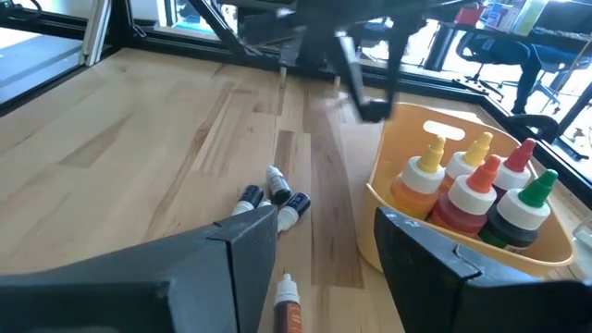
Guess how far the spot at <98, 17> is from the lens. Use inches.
Roughly 18.8 inches.

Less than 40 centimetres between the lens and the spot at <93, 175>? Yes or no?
yes

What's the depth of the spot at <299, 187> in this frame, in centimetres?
33.0 centimetres or so.

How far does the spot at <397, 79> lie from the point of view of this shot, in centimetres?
The camera is 23.2 centimetres from the spot at <397, 79>.

